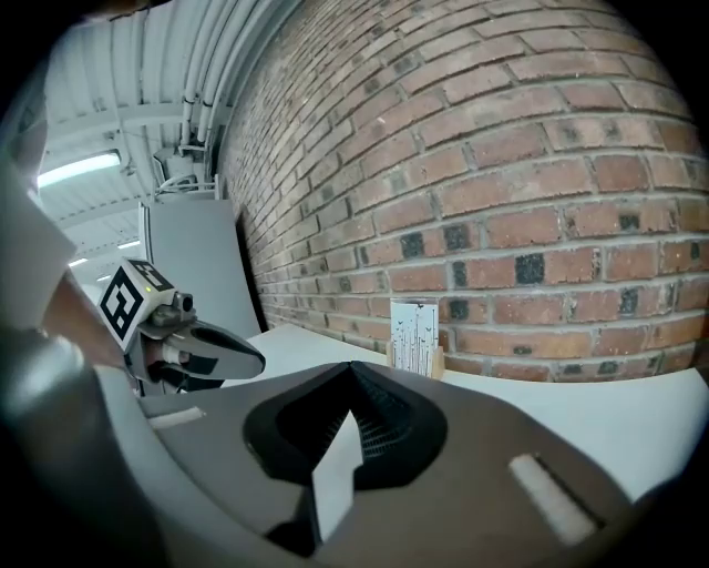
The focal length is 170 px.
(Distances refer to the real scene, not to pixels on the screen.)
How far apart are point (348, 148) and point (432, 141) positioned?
18.8cm

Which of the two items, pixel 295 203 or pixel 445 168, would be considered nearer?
pixel 445 168

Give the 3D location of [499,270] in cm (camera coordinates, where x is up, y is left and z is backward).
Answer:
(1.6, -21.2, -19.8)

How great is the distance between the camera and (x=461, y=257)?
9.16 inches

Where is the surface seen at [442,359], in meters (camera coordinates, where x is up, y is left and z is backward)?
(-0.144, -0.164, -0.268)

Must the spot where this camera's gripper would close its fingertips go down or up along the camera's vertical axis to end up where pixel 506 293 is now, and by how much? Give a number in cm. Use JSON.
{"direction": "up", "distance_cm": 3.5}

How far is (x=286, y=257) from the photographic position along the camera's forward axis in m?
0.619

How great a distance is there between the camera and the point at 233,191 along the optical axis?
105.8cm

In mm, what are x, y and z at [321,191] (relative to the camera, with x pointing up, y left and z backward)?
(235, 81, -405)

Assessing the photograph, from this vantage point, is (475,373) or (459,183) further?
(475,373)

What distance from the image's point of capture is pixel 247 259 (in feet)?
3.399

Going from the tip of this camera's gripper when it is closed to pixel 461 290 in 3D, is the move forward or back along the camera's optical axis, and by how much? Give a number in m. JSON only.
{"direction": "forward", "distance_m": 0.137}

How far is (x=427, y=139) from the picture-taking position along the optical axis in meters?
0.212

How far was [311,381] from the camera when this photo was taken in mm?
78

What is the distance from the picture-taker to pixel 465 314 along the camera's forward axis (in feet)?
0.801

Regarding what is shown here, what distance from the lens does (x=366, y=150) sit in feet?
0.950

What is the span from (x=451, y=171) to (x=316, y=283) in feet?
1.453

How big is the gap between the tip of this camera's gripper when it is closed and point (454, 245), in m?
0.236

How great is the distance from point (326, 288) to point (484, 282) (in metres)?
0.389

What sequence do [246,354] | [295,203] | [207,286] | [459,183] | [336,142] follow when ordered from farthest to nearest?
[207,286]
[295,203]
[336,142]
[459,183]
[246,354]

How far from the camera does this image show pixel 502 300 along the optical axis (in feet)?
0.660

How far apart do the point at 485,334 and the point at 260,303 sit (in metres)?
1.165

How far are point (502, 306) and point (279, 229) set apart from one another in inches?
27.48

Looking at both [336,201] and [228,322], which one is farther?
[228,322]

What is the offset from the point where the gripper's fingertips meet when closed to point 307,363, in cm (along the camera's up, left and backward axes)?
(-15.6, 10.8, -28.6)

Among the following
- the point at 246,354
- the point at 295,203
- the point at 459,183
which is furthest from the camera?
the point at 295,203

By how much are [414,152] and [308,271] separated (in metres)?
0.430
